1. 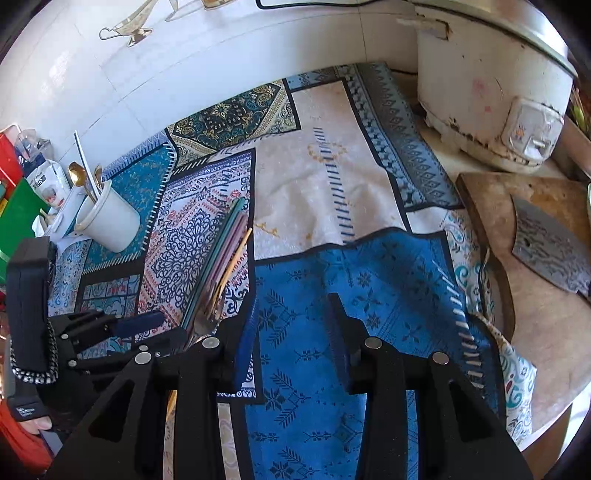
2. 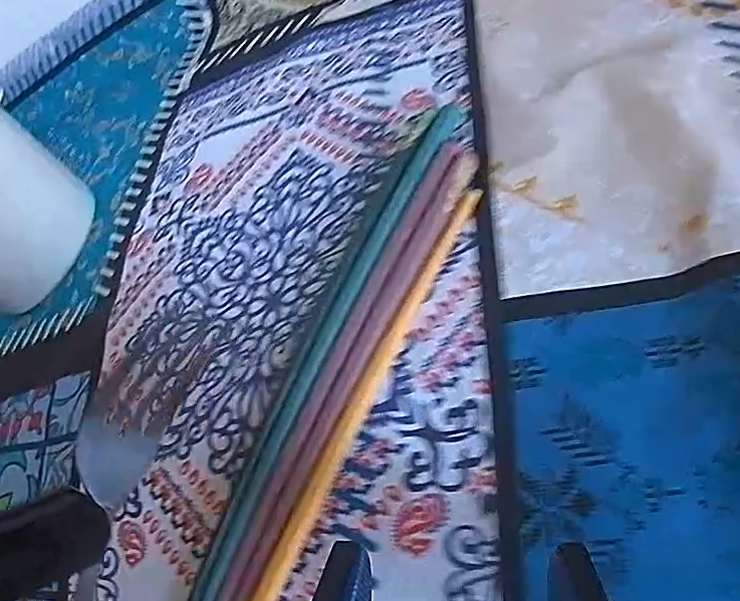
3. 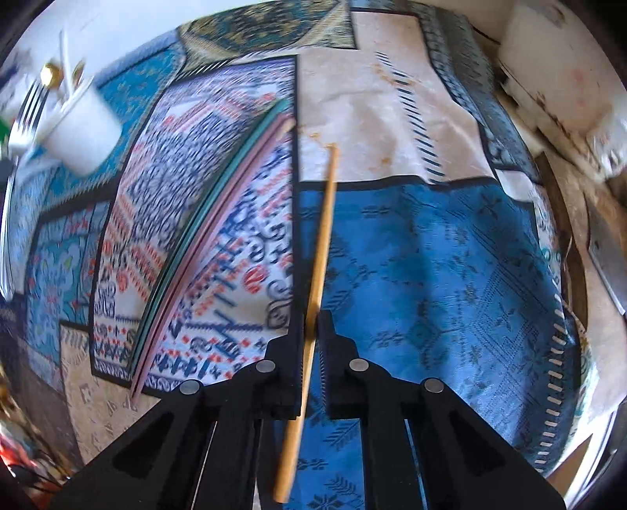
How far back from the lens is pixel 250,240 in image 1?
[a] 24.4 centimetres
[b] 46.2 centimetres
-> [a] 24.4 centimetres
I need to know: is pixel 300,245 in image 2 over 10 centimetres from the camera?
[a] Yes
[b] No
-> [a] Yes
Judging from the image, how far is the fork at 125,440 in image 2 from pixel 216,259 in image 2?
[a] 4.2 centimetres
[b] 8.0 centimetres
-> [b] 8.0 centimetres
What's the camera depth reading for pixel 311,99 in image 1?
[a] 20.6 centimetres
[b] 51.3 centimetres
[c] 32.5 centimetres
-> [c] 32.5 centimetres
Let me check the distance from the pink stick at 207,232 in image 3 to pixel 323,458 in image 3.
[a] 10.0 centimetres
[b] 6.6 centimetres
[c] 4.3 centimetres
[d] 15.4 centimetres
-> [d] 15.4 centimetres
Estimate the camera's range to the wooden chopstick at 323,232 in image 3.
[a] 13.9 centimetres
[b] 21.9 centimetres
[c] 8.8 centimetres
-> [a] 13.9 centimetres
